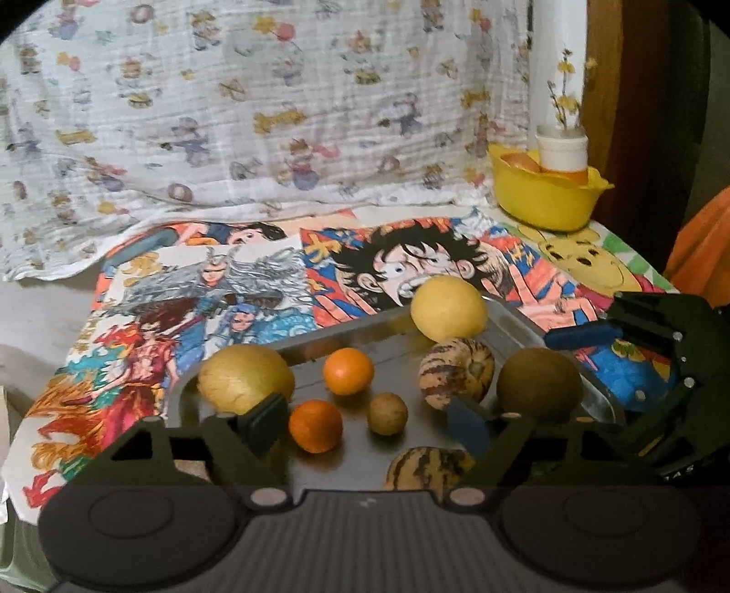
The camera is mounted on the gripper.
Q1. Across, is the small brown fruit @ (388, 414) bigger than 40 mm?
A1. no

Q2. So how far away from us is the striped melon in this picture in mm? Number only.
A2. 201

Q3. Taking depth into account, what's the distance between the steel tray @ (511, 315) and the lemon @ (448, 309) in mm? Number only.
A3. 82

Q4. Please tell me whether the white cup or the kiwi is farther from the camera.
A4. white cup

